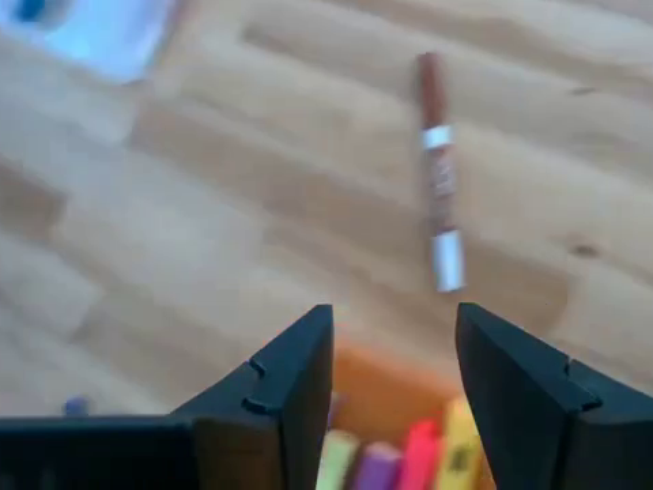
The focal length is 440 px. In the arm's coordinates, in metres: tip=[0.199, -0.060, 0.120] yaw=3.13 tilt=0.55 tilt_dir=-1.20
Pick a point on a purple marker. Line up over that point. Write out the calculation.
Purple marker: at (381, 456)
Spot straight below the gripper: (434, 313)
Gap right in the picture ≈ -0.028 m
Gap up in the picture ≈ -0.073 m
Picture right, in the arm's axes = (cos(yaw), sin(yaw)) = (cos(3.13), sin(3.13)) = (-1.000, 0.012)
Picture up, in the arm's axes = (-sin(yaw), cos(yaw)) = (-0.012, -1.000)
Move = gap right * picture right + gap up * picture up = -0.028 * (-1.000, 0.012) + (-0.073) * (-0.012, -1.000) = (0.029, 0.073) m
Goal = tip + move = (0.199, -0.060) + (0.029, 0.073) = (0.228, 0.013) m
Distance to move = sqrt(0.029^2 + 0.073^2) = 0.079 m
Lined up before the move (within 0.02 m)? 0.079 >= 0.02, so no
